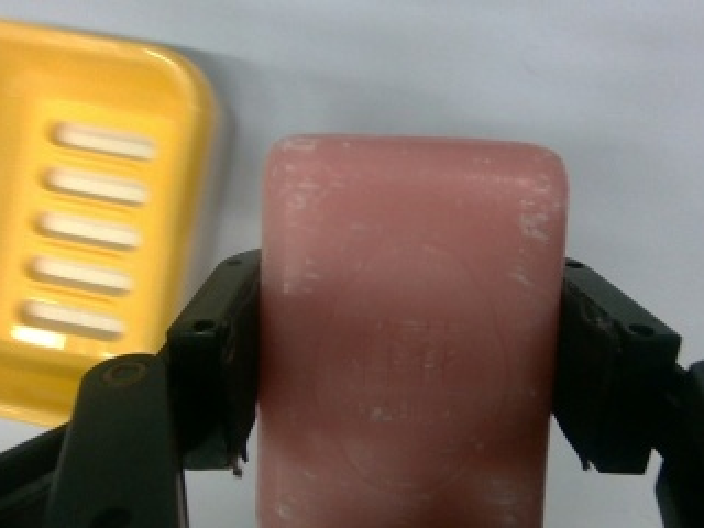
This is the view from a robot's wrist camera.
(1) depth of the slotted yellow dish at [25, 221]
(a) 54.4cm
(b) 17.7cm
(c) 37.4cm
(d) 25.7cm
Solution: b
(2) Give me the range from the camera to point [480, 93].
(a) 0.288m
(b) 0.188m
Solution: b
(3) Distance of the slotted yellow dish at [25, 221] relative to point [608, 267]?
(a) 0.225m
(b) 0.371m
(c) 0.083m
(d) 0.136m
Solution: a
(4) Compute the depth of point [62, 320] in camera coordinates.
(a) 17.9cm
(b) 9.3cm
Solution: a
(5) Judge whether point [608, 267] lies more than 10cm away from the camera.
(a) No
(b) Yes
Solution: b
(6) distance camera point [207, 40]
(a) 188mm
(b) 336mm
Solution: a
